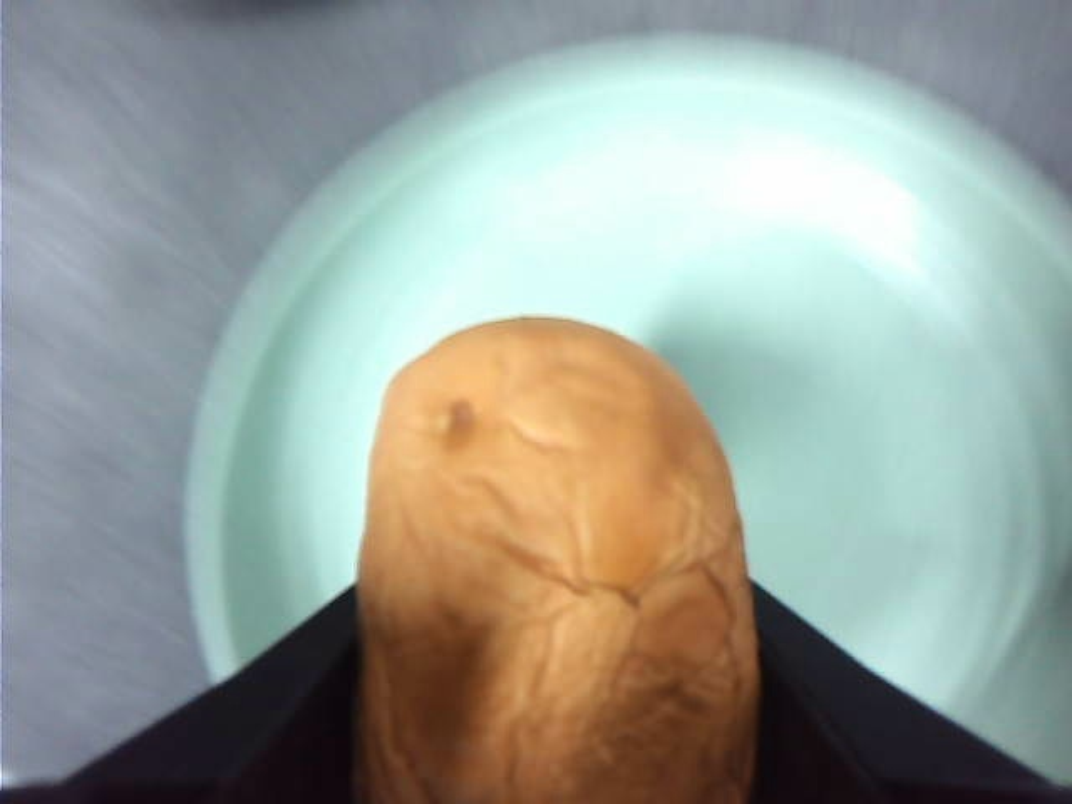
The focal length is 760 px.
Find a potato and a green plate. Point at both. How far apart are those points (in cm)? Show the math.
Potato: pixel (556, 593), depth ~ 7.6 cm
Green plate: pixel (843, 263), depth ~ 17.4 cm
Gap in the image plane ~ 8.3 cm
Depth gap = 17.4 - 7.6 = 9.8 cm
Straight-line distance = sqrt(gap in the image plane**2 + depth gap**2) = sqrt(8.3**2 + 9.8**2) = 12.8 cm
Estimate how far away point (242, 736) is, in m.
0.07
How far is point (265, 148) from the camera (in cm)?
21.6
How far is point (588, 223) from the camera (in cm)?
18.6
